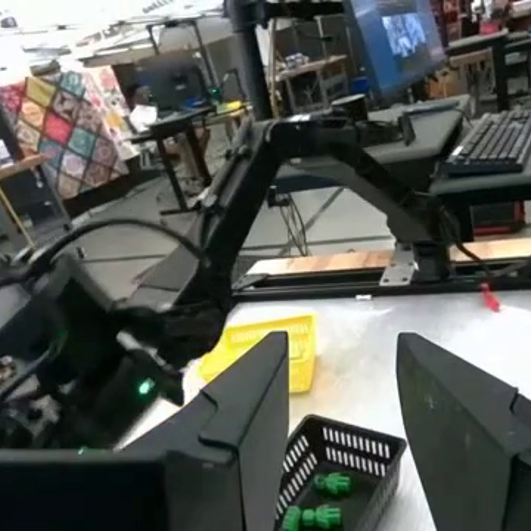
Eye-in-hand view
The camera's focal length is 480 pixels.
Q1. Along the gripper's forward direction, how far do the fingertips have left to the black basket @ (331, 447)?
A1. Still 299 millimetres.

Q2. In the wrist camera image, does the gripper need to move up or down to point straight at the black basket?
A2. Head down to aim at the black basket.

